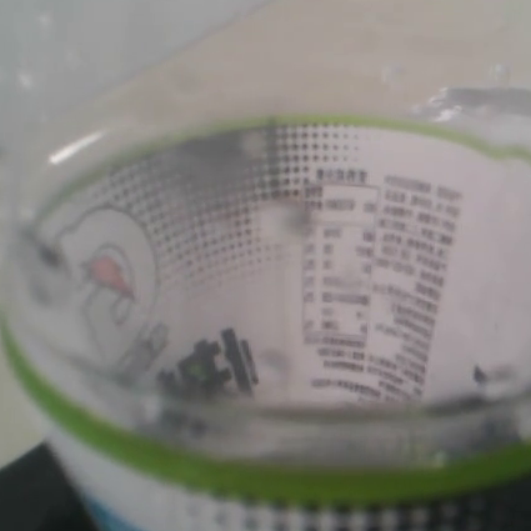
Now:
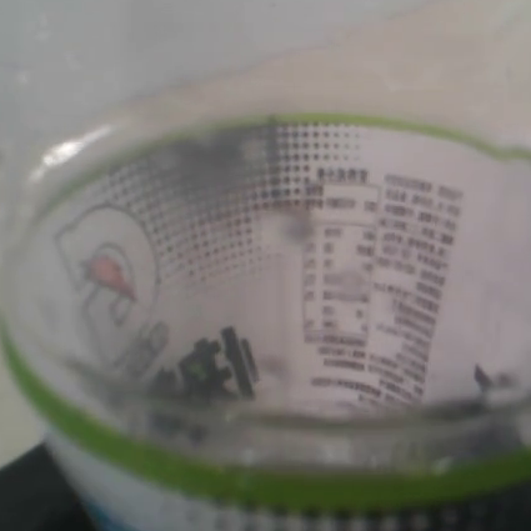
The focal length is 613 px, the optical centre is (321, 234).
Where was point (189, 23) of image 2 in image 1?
[88, 28]
